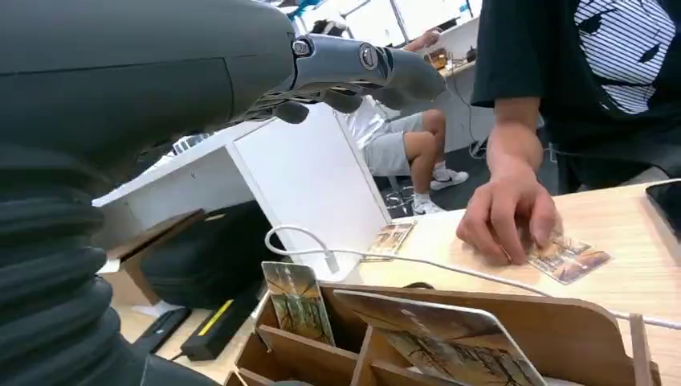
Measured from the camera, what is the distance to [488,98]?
1.903ft

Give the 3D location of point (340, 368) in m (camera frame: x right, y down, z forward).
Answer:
(-0.003, 0.088, 0.173)

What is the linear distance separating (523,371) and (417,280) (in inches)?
11.72

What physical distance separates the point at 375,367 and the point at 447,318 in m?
0.08

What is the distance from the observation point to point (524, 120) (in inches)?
22.24

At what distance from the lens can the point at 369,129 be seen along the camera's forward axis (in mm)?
1878

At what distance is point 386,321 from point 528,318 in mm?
58

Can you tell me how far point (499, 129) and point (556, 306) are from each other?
19.84 inches

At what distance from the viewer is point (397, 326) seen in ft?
0.35

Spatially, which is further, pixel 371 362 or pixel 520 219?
pixel 520 219

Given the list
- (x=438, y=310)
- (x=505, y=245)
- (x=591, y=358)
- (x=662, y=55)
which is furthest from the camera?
(x=662, y=55)

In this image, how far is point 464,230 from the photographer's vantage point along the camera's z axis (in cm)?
37.2

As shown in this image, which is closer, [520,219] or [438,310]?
[438,310]

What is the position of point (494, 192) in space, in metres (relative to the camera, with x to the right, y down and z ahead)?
(0.158, -0.002, 0.366)

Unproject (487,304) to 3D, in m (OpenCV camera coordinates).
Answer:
(0.054, 0.042, 0.132)

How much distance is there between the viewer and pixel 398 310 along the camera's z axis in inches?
3.81

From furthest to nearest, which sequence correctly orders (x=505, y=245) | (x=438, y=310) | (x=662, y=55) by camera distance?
(x=662, y=55)
(x=505, y=245)
(x=438, y=310)

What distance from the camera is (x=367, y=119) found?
6.263 feet

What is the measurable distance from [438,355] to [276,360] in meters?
0.14

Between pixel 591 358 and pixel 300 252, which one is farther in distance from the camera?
pixel 300 252

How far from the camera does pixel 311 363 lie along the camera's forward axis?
0.19m

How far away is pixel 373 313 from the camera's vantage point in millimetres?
108

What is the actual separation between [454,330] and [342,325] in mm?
114
